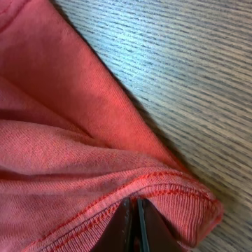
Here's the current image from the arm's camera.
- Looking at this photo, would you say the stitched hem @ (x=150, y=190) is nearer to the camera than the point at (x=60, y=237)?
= yes
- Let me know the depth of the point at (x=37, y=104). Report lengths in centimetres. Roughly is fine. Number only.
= 13
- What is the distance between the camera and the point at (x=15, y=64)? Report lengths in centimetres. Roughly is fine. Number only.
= 14
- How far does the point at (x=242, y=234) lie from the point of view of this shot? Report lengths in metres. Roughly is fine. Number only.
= 0.09
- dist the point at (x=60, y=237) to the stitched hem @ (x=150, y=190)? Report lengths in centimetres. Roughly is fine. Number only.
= 5
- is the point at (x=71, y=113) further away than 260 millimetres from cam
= no
